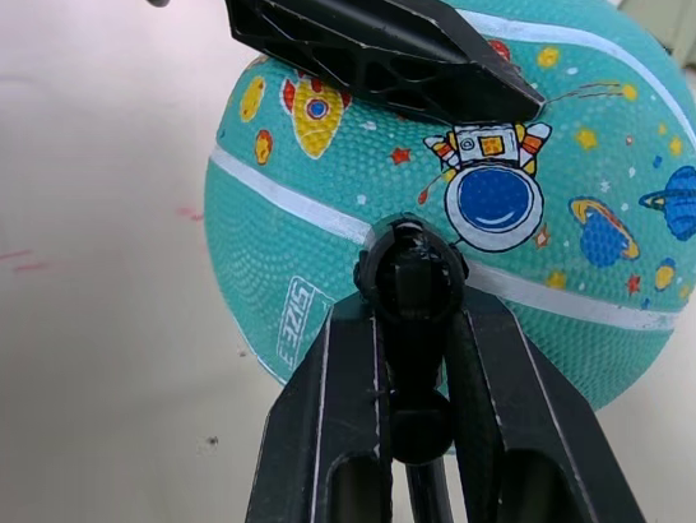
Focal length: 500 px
Prompt: what is distance of the thin black hose at pixel column 432, row 509 to the camera
A) 0.10 m B) 0.02 m C) 0.21 m D) 0.04 m
Response: A

Prompt: Which is closer to where the photo was taken from, point column 579, row 426 or point column 42, row 278?
A) point column 42, row 278 B) point column 579, row 426
Response: B

Prompt: the depth at point column 291, row 31?
A) 0.12 m B) 0.24 m
Response: A

Prompt: Estimate the real-world distance between the thin black hose at pixel column 432, row 509 and point column 272, row 482. No need to be exact.
Response: 0.05 m

Prompt: In this picture, how far from the camera is point column 430, row 234?
A) 0.06 m B) 0.13 m C) 0.09 m
Response: C

